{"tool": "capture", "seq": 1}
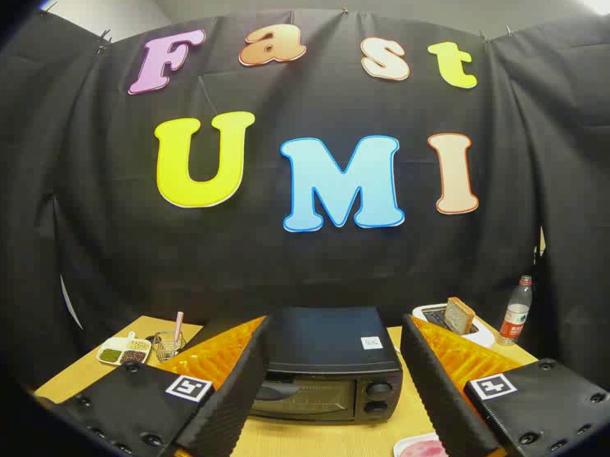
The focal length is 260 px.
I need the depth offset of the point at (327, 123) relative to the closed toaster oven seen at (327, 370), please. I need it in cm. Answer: ~39.7 cm
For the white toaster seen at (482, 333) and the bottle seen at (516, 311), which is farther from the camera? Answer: The bottle
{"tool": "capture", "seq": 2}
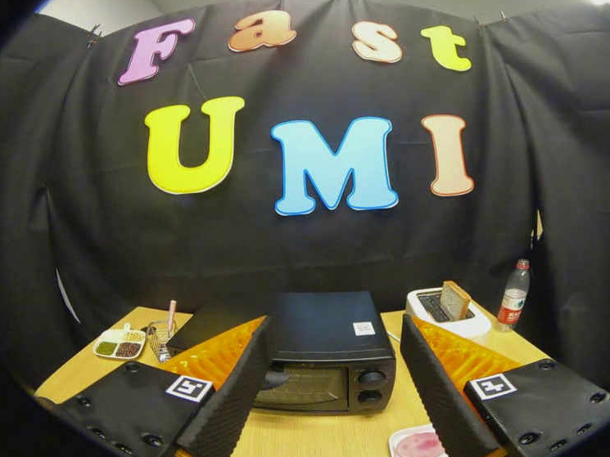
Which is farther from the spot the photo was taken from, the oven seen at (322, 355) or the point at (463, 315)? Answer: The point at (463, 315)
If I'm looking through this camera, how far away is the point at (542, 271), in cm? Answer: ~64.6 cm
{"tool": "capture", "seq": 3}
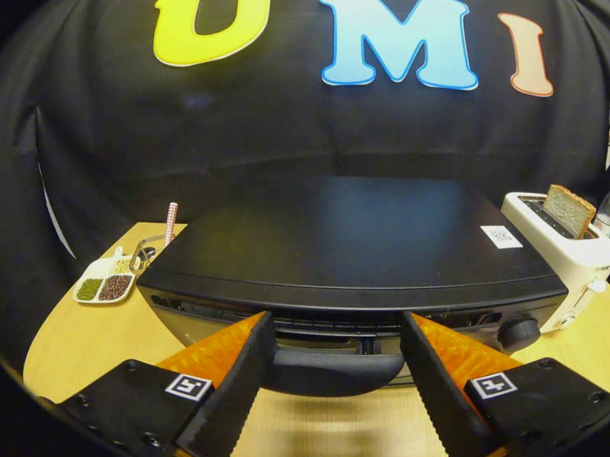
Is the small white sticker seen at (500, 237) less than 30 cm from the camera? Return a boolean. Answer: True
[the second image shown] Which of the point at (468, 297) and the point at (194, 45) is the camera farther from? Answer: The point at (194, 45)
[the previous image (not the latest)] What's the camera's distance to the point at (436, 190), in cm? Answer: ~72.0 cm
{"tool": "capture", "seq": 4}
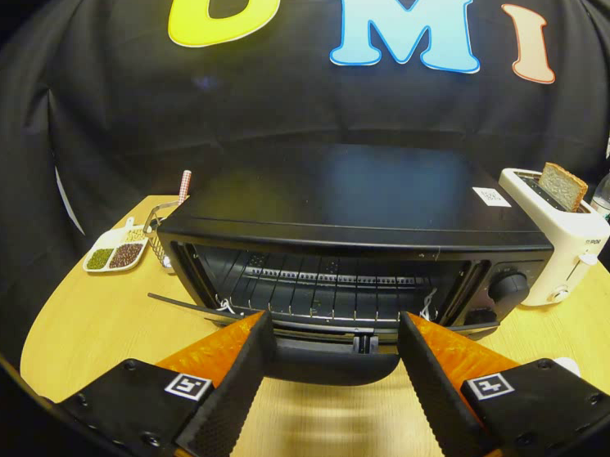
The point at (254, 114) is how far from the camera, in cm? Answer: ~51.4 cm
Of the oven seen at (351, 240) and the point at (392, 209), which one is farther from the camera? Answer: The point at (392, 209)
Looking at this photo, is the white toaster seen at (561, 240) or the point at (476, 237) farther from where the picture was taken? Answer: The white toaster seen at (561, 240)
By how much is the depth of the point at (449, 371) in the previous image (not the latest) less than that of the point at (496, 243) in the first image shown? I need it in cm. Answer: 64.8 cm
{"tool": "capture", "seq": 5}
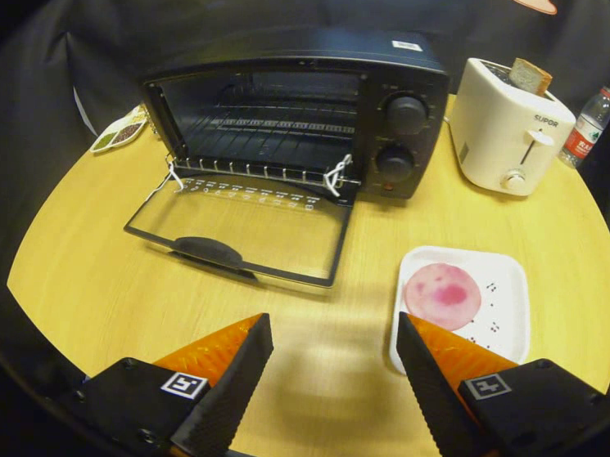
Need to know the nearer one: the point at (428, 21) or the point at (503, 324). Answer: The point at (503, 324)
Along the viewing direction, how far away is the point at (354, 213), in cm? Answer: ~31.5 cm
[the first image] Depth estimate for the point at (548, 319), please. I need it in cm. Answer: ~57.9 cm
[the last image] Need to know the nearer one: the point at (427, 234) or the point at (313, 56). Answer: The point at (313, 56)
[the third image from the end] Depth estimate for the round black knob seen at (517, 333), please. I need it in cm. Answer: ~12.9 cm
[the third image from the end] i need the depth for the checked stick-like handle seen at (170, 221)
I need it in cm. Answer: ~42.8 cm
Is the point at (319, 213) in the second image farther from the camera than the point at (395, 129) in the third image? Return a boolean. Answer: True
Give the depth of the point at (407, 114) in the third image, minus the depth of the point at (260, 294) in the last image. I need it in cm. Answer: 20.8 cm
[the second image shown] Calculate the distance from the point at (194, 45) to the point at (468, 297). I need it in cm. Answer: ~111.6 cm
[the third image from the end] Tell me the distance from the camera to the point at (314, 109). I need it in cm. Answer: ~48.1 cm
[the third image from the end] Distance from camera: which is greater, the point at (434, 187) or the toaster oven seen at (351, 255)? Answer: The point at (434, 187)
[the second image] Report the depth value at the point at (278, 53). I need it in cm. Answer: ~63.7 cm
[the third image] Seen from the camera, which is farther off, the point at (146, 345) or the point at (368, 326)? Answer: The point at (146, 345)
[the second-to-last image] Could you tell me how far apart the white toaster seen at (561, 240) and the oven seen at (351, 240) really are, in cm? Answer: ~26.5 cm
